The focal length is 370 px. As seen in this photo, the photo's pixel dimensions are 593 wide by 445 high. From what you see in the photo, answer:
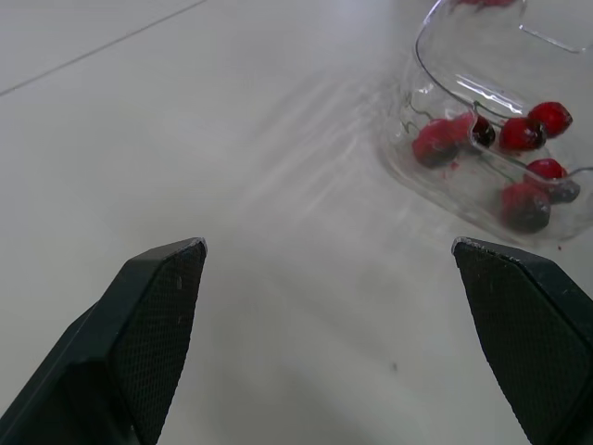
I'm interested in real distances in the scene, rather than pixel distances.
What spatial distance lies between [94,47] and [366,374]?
11.20 inches

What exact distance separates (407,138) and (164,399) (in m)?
0.238

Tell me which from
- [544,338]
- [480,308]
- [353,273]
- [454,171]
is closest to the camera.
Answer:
[544,338]

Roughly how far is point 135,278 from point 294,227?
0.470 feet

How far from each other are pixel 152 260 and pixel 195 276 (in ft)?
0.065

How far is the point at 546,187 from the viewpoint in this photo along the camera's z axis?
228mm

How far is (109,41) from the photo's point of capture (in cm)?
27.0

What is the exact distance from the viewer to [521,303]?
7.1 cm

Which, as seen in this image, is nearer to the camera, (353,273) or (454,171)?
(353,273)

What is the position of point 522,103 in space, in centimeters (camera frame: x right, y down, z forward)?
(19.3, -10.4, 31.0)

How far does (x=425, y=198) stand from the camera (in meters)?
0.238

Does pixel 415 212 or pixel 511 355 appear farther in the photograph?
pixel 415 212

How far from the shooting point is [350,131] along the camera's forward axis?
0.259 meters

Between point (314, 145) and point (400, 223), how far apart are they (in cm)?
7.8

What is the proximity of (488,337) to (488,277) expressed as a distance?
0.014 metres

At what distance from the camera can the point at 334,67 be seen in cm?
29.5

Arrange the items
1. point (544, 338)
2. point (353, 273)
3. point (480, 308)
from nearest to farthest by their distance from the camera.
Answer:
point (544, 338), point (480, 308), point (353, 273)

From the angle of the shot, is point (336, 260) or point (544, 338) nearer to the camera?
point (544, 338)

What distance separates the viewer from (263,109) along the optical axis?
25.7cm

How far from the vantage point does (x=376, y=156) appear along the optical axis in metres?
0.251

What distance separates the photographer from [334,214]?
0.219 m

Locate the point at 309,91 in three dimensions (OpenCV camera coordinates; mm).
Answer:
(10, -100, 275)

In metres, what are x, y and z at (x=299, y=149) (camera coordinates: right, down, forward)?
(0.002, -0.049, 0.242)
